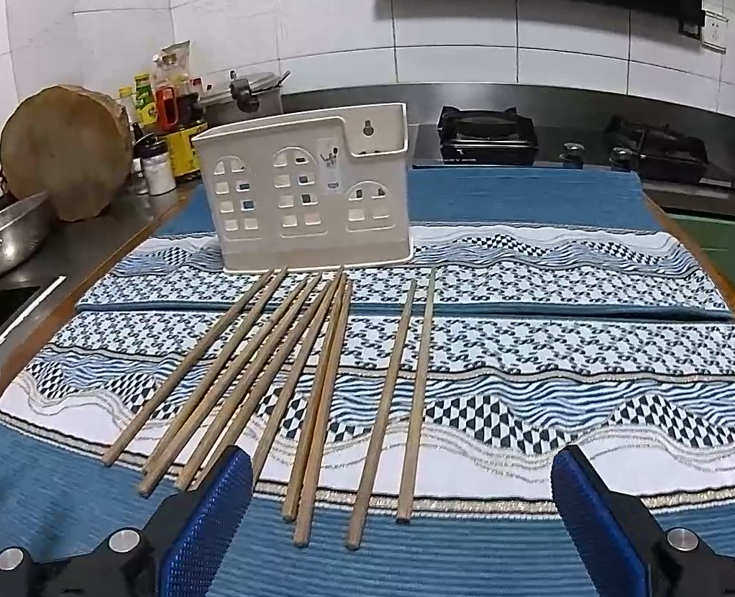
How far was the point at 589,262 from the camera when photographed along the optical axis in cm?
37.5

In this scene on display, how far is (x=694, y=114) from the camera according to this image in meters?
0.954

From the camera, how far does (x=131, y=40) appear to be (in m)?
0.901

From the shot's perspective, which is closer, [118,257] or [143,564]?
[143,564]

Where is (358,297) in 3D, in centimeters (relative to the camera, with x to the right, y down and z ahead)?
(-0.8, -0.1, 37.1)

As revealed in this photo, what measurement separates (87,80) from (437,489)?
1.075m

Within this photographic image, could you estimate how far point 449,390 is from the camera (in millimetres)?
275

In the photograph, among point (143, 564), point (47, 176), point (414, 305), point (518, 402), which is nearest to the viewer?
point (143, 564)

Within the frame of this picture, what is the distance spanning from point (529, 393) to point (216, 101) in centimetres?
100.2

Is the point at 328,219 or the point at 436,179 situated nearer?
the point at 328,219

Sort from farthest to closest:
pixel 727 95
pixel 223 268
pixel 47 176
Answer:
pixel 727 95 → pixel 47 176 → pixel 223 268

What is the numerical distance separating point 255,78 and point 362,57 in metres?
0.297

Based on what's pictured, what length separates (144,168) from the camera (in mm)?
822

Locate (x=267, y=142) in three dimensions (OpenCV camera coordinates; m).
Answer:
(-0.087, -0.134, 0.357)

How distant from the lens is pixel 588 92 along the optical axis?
39.72 inches

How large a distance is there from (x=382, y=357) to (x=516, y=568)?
0.172 meters

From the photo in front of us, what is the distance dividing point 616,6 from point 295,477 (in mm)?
1322

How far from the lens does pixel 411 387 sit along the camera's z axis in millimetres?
280

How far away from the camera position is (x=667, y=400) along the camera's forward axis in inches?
9.32

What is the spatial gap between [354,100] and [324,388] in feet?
3.446

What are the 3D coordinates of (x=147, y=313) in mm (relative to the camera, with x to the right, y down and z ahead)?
(-217, 11, 398)

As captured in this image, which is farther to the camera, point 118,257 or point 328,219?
point 118,257

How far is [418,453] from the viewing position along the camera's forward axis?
0.235 meters
